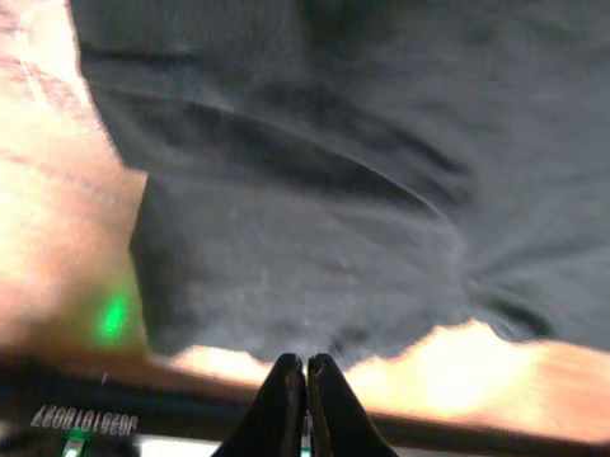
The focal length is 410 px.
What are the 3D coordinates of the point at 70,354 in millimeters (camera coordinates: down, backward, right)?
(60, -196, -112)

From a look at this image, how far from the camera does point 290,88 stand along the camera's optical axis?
0.376 ft

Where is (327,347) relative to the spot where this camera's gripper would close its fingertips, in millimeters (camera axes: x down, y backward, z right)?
(24, -107, 11)

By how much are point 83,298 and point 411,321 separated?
0.471 feet

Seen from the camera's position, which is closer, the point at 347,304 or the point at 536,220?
the point at 536,220

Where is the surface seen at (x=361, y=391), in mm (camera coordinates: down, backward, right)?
(98, -246, 34)

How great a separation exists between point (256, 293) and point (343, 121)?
0.081 metres

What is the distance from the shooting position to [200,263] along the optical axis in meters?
0.157

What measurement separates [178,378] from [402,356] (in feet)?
0.393

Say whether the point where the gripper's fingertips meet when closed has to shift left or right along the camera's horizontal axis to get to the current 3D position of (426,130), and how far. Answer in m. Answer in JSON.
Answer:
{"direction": "right", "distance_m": 0.038}

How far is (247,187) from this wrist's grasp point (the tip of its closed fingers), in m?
0.066

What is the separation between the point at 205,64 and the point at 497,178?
103mm

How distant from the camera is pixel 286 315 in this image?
18.1 centimetres

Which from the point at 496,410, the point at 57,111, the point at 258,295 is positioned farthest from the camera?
the point at 496,410

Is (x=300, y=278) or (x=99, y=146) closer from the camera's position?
(x=99, y=146)

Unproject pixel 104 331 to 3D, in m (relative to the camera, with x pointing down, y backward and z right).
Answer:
(0.047, -0.185, -0.090)

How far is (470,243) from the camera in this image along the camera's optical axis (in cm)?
16.3

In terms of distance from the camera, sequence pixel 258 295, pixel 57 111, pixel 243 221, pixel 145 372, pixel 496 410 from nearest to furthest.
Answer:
1. pixel 57 111
2. pixel 243 221
3. pixel 258 295
4. pixel 145 372
5. pixel 496 410

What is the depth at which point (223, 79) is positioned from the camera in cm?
11.1

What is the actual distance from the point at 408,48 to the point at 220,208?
0.077m

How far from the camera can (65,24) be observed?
0.323ft

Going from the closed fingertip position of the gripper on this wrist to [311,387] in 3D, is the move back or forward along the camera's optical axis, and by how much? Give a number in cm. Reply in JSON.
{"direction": "back", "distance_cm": 2.0}

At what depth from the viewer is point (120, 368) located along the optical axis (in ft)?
0.681

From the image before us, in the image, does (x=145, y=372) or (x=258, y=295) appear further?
(x=145, y=372)

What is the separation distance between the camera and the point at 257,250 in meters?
0.155

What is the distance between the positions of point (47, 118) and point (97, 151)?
0.015 meters

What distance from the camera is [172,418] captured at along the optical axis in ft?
0.712
